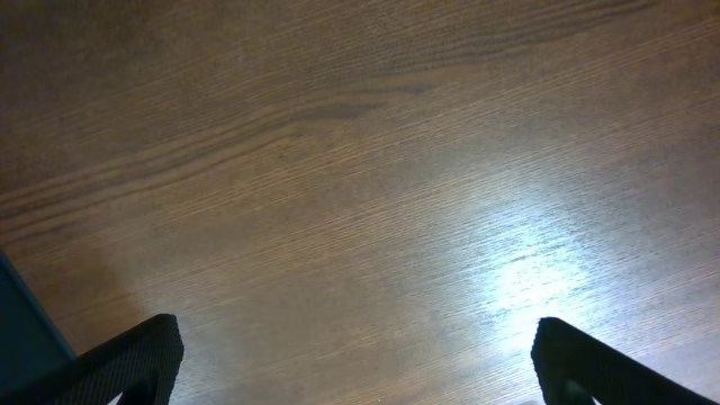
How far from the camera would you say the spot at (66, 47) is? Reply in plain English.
Estimated at 9.6 in.
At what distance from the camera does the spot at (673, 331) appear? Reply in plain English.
I'd estimate 12.7 in.
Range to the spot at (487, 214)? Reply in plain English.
Around 11.3 in.
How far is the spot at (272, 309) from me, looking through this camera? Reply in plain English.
Maybe 11.8 in.
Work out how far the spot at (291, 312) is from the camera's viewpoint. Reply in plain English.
11.8 in.
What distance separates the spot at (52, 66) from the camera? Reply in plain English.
That's 9.7 in.
